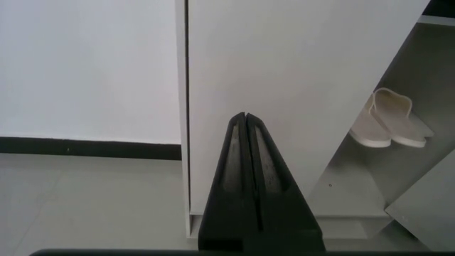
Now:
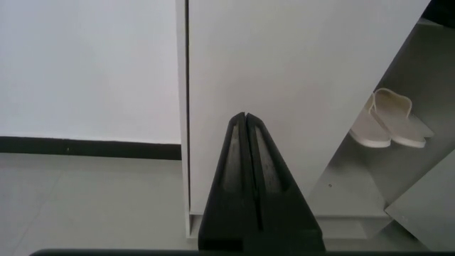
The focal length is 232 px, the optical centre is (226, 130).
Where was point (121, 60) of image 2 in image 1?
[120, 60]
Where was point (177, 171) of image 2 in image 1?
[177, 171]
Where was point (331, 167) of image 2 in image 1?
[331, 167]
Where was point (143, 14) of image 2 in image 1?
[143, 14]
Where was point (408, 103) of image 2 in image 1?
[408, 103]
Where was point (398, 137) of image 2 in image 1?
[398, 137]
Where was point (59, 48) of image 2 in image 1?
[58, 49]
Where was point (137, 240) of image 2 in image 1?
[137, 240]
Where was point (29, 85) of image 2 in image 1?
[29, 86]
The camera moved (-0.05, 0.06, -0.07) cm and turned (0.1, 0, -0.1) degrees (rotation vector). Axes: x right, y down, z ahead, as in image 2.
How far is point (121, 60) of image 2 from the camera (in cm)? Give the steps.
Match in image 1: (120, 60)
Lens distortion: small
Corrected for the turn = (120, 60) rotated by (-0.1, 0, 0.1) degrees = (120, 60)
Disparity in x = 120 - 121 = -1 px, too small to triangulate
Depth: about 61.6 cm
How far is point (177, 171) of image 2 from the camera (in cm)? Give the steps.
Match in image 1: (177, 171)
Lens distortion: small
Corrected for the turn = (177, 171) rotated by (-0.1, 0, 0.1) degrees = (177, 171)
Disparity in x = 177 - 177 = 0 px, too small to triangulate
Depth: about 83.8 cm
